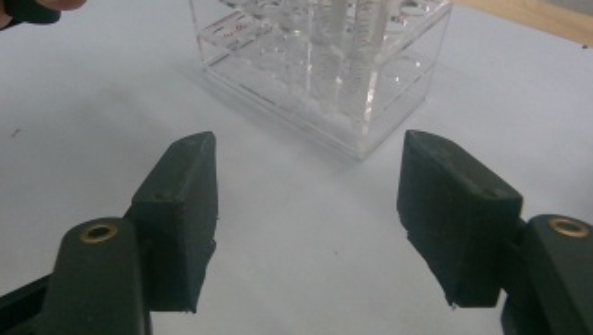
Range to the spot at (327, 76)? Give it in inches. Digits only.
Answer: 8.9
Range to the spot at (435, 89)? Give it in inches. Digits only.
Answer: 11.6
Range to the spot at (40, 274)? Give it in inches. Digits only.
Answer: 7.7
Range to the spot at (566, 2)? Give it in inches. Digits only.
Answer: 70.7
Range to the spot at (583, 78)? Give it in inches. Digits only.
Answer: 11.8
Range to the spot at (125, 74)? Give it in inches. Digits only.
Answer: 12.1
